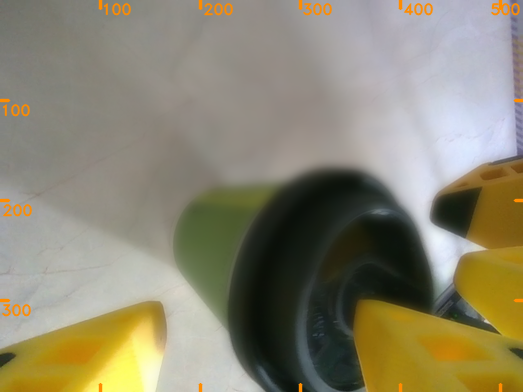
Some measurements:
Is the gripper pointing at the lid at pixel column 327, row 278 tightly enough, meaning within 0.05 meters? yep
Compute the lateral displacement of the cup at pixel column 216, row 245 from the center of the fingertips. Just about 0.016 meters left.
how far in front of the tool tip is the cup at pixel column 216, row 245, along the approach 0.037 meters forward.
